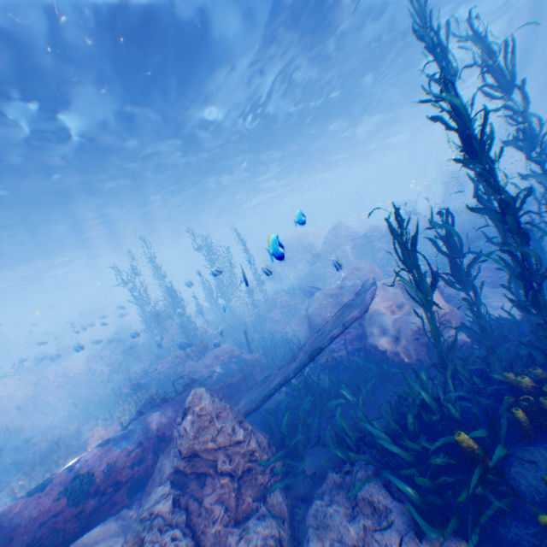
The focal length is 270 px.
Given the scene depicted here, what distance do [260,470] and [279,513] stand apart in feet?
2.53

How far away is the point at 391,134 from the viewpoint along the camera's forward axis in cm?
3691

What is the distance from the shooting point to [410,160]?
58875mm

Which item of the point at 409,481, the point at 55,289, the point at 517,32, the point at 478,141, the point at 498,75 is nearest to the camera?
the point at 478,141

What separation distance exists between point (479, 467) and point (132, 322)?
38.3m

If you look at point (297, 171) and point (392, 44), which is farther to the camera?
point (297, 171)

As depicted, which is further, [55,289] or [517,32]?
[55,289]

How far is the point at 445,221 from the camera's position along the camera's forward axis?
19.2 feet

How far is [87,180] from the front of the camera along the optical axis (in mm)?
16781

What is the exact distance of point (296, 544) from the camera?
4488 mm

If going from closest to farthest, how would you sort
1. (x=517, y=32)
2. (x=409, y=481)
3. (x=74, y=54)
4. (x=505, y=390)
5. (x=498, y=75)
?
(x=409, y=481), (x=505, y=390), (x=498, y=75), (x=74, y=54), (x=517, y=32)

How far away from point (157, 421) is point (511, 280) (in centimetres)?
923

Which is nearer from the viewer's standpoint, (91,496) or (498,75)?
(91,496)

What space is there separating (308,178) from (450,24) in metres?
27.0

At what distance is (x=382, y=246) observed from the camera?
18.3m

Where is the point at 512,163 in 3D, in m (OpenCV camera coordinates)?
(20.25, -9.31, 23.19)

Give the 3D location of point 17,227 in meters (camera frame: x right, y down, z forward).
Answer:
(-17.87, -3.19, 19.09)

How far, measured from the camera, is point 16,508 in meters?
4.48

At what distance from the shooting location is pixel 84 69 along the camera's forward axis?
31.2 feet

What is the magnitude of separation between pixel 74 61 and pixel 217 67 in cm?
544

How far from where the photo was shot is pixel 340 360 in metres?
8.64

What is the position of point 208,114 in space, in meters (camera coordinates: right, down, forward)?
(-3.63, -8.79, 15.17)

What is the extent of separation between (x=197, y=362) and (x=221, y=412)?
7.76 meters
